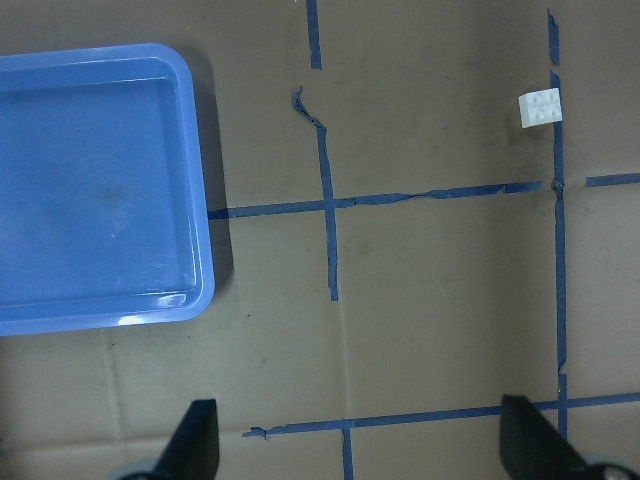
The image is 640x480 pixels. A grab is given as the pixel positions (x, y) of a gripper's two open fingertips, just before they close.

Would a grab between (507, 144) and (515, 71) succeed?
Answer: No

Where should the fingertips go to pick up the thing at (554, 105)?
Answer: [[506, 114], [562, 104]]

